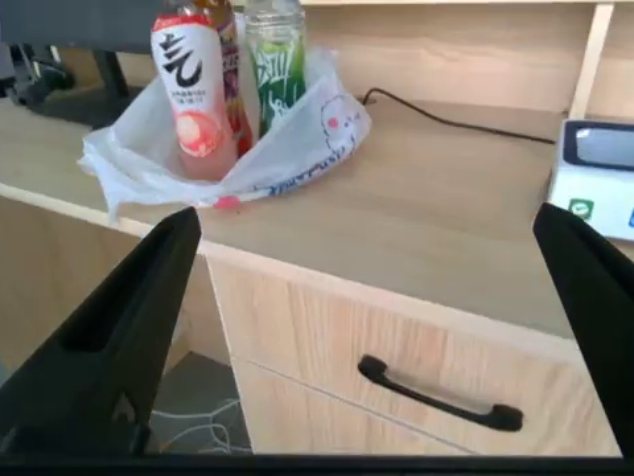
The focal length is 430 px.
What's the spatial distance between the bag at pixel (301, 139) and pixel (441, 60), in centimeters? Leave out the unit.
35.5
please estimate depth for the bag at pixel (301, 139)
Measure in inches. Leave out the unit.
18.9
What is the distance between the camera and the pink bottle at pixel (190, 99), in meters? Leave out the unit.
0.450
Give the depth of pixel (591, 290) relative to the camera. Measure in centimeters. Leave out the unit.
9.5
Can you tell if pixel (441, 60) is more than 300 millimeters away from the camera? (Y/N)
Y
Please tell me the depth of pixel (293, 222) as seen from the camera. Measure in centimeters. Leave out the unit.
42.5
